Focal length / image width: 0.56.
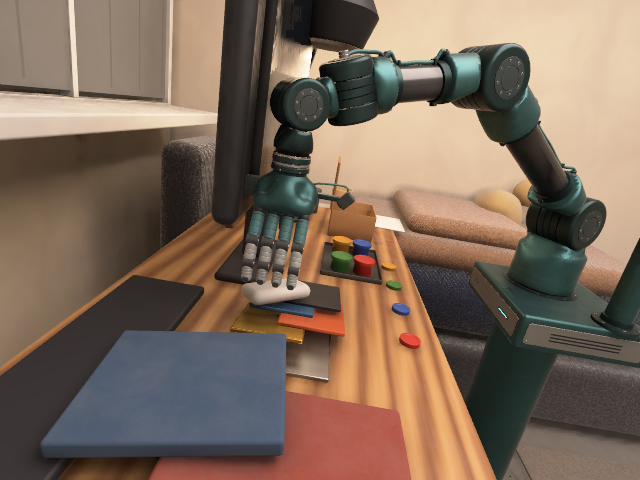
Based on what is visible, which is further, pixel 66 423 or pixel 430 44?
pixel 430 44

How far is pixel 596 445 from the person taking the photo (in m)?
1.57

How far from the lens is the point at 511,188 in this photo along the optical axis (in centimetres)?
206.8

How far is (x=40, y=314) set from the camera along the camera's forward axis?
1.33 metres

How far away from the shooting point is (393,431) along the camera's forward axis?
460mm

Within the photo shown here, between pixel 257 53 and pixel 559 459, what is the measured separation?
178.4cm

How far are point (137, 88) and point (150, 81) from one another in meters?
0.11

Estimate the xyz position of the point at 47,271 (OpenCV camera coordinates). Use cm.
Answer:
(-97.8, 11.3, 132.6)

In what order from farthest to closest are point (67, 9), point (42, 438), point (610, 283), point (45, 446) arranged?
point (610, 283) → point (67, 9) → point (42, 438) → point (45, 446)

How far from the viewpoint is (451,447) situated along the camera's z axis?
0.49 meters

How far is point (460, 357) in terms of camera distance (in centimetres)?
149.5

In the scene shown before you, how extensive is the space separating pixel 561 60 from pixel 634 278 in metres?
1.58

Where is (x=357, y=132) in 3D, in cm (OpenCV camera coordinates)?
(20.5, -58.8, 202.4)

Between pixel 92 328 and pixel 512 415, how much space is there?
3.396 ft

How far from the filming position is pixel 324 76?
54.0 centimetres

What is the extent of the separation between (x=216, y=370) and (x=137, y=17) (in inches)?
60.29

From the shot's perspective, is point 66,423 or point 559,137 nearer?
point 66,423

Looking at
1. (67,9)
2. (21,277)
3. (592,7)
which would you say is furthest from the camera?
(592,7)

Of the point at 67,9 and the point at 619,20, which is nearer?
the point at 67,9

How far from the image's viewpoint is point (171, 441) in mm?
373

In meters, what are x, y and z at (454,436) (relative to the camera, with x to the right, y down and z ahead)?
(0.185, 0.270, 0.508)

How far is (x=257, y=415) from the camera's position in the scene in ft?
1.35

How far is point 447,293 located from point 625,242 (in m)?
1.42
